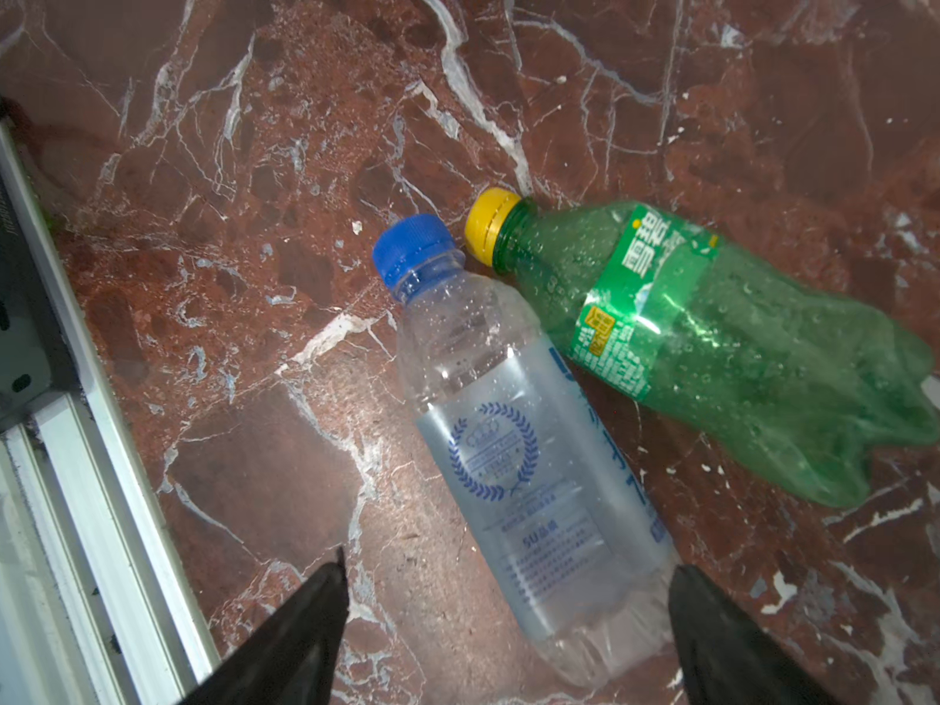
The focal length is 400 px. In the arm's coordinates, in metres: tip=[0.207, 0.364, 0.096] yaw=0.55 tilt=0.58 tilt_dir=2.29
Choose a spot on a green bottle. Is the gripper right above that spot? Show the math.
Green bottle: at (716, 341)
Spot straight below the gripper: (510, 539)
Offset right in the picture ≈ 0.063 m
Offset up in the picture ≈ 0.057 m
Picture right, in the arm's axes = (cos(yaw), sin(yaw)) = (cos(0.55), sin(0.55)) = (0.853, 0.523)
Picture up, in the arm's axes = (-sin(yaw), cos(yaw)) = (-0.523, 0.853)
Move = offset right × picture right + offset up × picture up = 0.063 × (0.853, 0.523) + 0.057 × (-0.523, 0.853) = (0.024, 0.082) m
Target = tip + move = (0.207, 0.364) + (0.024, 0.082) = (0.231, 0.446) m
Distance to move = √(0.024² + 0.082²) = 0.085 m
Lined up (within 0.02 m)? 0.085 ≥ 0.02, so no
